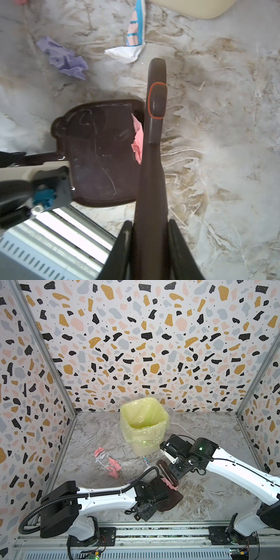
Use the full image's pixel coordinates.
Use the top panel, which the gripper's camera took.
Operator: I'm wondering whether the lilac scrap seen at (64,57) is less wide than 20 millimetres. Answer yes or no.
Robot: no
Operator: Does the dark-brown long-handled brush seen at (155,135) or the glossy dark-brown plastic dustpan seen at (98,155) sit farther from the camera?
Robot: The glossy dark-brown plastic dustpan is further.
